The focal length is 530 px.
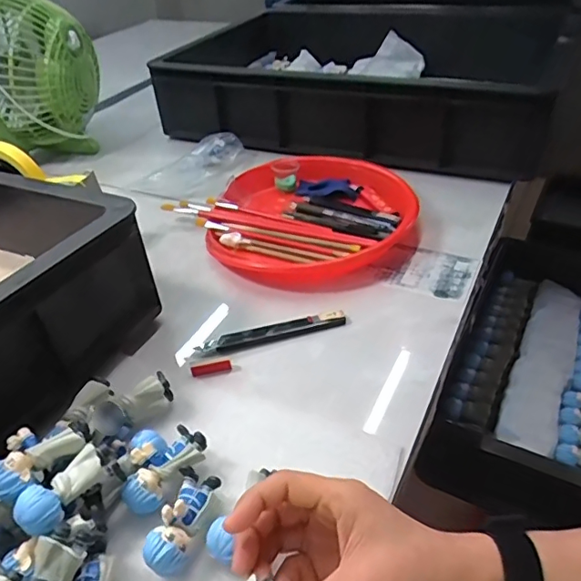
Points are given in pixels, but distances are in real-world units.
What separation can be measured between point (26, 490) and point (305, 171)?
514 millimetres

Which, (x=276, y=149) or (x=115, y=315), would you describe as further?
(x=276, y=149)

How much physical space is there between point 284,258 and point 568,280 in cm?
50.7

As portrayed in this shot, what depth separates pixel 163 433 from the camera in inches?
16.13

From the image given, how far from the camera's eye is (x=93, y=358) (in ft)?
1.455

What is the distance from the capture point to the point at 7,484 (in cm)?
31.7

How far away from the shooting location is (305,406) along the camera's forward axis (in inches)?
16.63

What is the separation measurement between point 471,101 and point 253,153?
33.6 cm

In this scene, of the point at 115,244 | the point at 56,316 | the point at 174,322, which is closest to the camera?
the point at 56,316

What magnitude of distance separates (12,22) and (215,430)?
0.695 m

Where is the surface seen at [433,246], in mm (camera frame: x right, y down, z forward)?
(163, -50, 596)

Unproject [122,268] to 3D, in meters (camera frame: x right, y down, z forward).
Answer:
(-0.149, -0.020, 0.468)

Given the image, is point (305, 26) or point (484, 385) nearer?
point (484, 385)

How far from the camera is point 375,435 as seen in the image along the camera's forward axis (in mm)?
389

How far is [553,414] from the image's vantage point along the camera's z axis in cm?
60.6

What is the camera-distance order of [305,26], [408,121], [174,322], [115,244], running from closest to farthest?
1. [115,244]
2. [174,322]
3. [408,121]
4. [305,26]

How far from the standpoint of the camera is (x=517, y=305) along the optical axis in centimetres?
77.1

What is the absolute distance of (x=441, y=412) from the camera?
2.080ft

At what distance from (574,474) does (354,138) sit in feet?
1.676

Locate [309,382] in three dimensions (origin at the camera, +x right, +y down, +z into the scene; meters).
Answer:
(0.016, 0.078, 0.443)

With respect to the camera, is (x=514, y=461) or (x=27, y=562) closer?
(x=27, y=562)

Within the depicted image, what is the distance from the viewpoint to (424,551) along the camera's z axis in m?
0.271

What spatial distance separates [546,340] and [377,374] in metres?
0.373
